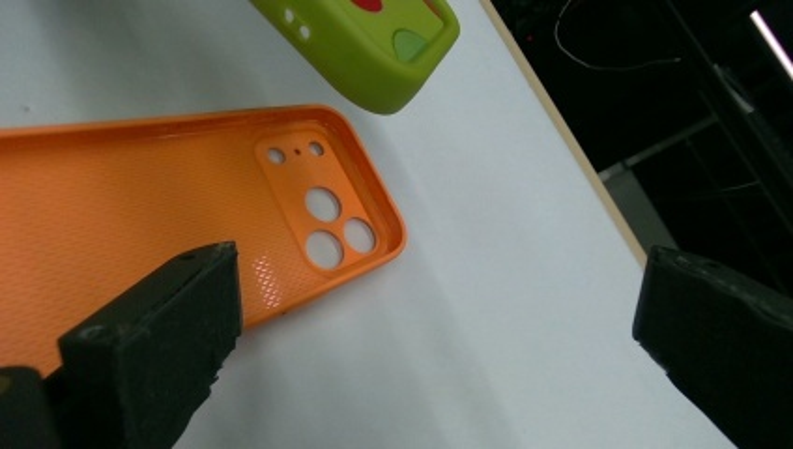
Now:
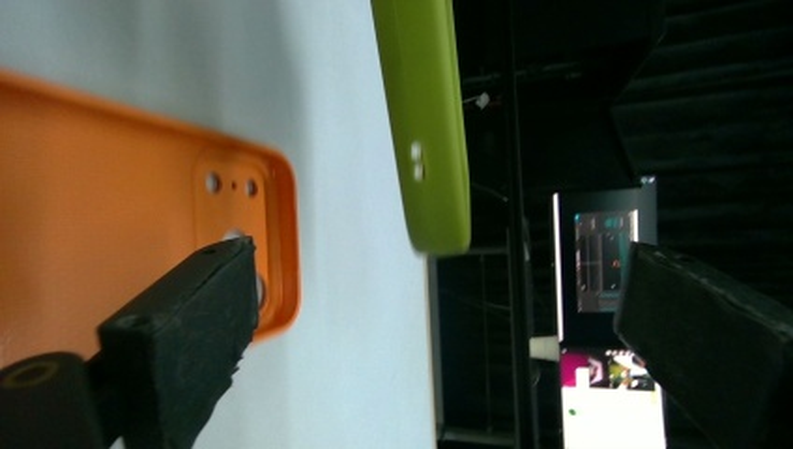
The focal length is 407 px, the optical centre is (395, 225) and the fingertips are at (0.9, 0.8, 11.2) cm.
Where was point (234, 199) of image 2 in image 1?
[304, 162]
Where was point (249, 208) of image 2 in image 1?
[323, 166]
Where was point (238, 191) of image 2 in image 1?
[304, 155]
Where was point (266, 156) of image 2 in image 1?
[316, 116]
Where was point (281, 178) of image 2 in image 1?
[341, 132]
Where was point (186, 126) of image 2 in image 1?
[223, 116]
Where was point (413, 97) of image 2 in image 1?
out of view
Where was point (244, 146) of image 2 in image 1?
[289, 115]
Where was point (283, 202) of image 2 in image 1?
[353, 152]
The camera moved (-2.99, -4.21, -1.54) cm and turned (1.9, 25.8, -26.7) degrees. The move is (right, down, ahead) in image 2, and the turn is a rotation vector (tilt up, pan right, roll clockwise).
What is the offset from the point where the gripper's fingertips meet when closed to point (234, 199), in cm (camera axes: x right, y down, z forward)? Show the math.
Same point in image 1: (304, 162)
Lens distortion: small
Without the rotation = (304, 162) rotated by (-1.9, -25.8, 26.7) degrees = (131, 74)
Parallax in y = 74 - 199 = -125 px
Pixels from centre = 74 - 225 = -151 px
Depth = (focal length × move down - pixels from centre × move ahead) / parallax = (407 × (-4.21) - (-151) × (-1.54)) / (-125) = (-1713.47 - 232.54) / (-125) = -1946.01 / (-125) = 15.6 cm
Right of the camera = (x - centre x) × depth / focal length = (234 - 395) × 15.6 / 407 = -6.2 cm
Down from the camera = (y - centre y) × depth / focal length = (199 - 225) × 15.6 / 407 = -1.0 cm
From the fingertips = (right, down, depth) - fingertips = (-6.2, -1.0, 15.6) - (0.9, 0.8, 11.2) = (-7.1, -1.8, 4.4) cm
Is that point where the fingertips would close? no
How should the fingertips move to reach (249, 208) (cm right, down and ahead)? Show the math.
Same point in image 1: (323, 166)
Lens distortion: small
Without the rotation = (323, 166) rotated by (-1.9, -25.8, 26.7) degrees = (152, 91)
Parallax in y = 91 - 208 = -117 px
Pixels from centre = 91 - 225 = -134 px
Depth = (focal length × move down - pixels from centre × move ahead) / parallax = (407 × (-4.21) - (-134) × (-1.54)) / (-117) = (-1713.47 - 206.36) / (-117) = -1919.83 / (-117) = 16.4 cm
Right of the camera = (x - centre x) × depth / focal length = (249 - 395) × 16.4 / 407 = -5.9 cm
Down from the camera = (y - centre y) × depth / focal length = (208 - 225) × 16.4 / 407 = -0.7 cm
From the fingertips = (right, down, depth) - fingertips = (-5.9, -0.7, 16.4) - (0.9, 0.8, 11.2) = (-6.8, -1.5, 5.2) cm
Is that point where the fingertips would close? no
